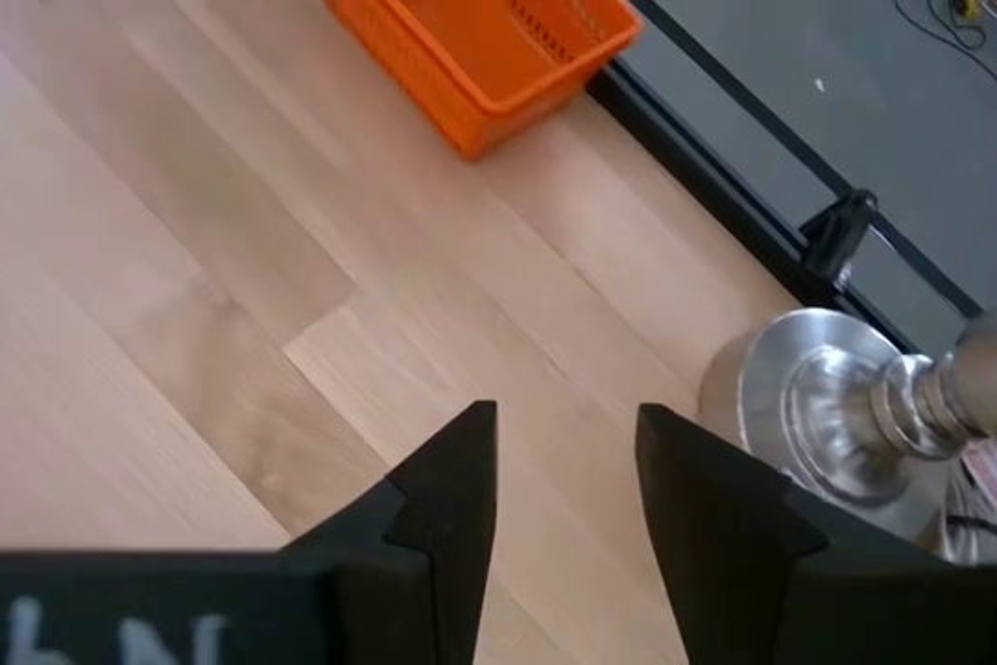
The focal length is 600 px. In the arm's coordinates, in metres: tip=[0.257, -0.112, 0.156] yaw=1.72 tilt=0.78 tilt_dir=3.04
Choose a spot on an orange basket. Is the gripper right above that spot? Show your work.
Orange basket: pixel (488, 58)
Spot straight below the gripper: (441, 518)
Gap right in the image ≈ 0.016 m
Gap up in the image ≈ 0.272 m
Image right, in the arm's axes = (cos(yaw), sin(yaw)) = (cos(1.72), sin(1.72)) = (-0.149, 0.989)
Image up, in the arm's axes = (-sin(yaw), cos(yaw)) = (-0.989, -0.149)
Move = gap right · image right + gap up · image up = 0.016 · (-0.149, 0.989) + 0.272 · (-0.989, -0.149) = (-0.271, -0.025) m
New position = tip + move = (0.257, -0.112) + (-0.271, -0.025) = (-0.014, -0.137) m
Distance to move = √((-0.271)² + (-0.025)²) = 0.272 m
Lined up (within 0.02 m)? 0.272 ≥ 0.02, so no
